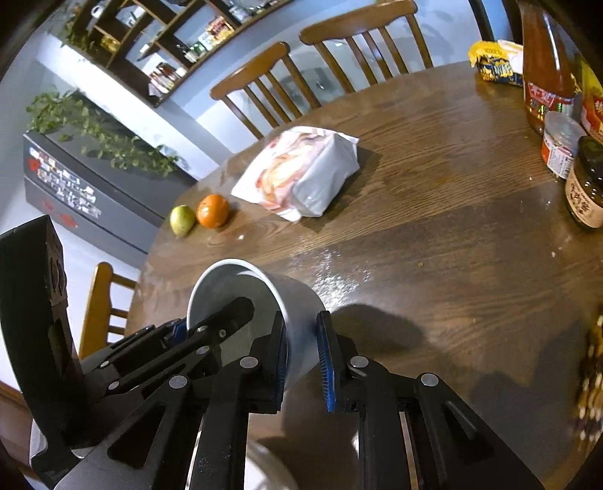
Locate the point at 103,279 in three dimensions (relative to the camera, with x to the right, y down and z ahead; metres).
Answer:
(-0.683, 0.075, 0.597)

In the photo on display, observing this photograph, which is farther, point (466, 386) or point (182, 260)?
point (182, 260)

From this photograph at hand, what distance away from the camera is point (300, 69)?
896 millimetres

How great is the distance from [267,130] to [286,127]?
2.992 feet

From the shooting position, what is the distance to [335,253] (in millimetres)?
237

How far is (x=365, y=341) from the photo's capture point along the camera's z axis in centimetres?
18.1

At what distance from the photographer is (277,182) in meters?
0.253

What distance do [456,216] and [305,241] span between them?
16.6 centimetres

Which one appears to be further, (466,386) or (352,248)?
(352,248)

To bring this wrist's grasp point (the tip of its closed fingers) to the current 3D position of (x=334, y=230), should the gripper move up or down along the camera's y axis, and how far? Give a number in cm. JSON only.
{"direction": "up", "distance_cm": 6.6}

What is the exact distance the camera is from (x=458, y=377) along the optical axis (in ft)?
0.412

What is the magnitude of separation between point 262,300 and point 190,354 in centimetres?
7.9

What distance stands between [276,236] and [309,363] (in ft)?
0.671

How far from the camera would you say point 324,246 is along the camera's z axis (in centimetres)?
24.8

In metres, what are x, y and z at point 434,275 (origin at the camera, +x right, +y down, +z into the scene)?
(0.112, 0.015, 0.170)

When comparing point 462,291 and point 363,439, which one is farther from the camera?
point 462,291

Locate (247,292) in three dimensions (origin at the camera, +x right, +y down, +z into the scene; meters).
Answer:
(-0.037, 0.024, 0.159)

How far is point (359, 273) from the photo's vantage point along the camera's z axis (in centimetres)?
21.2

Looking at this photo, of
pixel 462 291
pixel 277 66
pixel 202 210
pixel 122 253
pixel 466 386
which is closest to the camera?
pixel 466 386

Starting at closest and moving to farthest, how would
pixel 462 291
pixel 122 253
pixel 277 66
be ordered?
pixel 462 291 → pixel 277 66 → pixel 122 253

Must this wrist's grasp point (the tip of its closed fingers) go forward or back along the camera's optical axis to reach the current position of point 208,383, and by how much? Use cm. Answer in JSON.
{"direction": "back", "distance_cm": 5.9}

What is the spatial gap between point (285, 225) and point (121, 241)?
5.155 feet

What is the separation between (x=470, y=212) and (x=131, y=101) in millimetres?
1484

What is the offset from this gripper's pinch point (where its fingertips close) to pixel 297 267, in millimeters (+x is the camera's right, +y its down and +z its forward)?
(-3, -26, 128)

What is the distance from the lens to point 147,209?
3.620 ft

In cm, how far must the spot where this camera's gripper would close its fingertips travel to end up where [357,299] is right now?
8.9

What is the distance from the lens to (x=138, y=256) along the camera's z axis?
146.2 cm
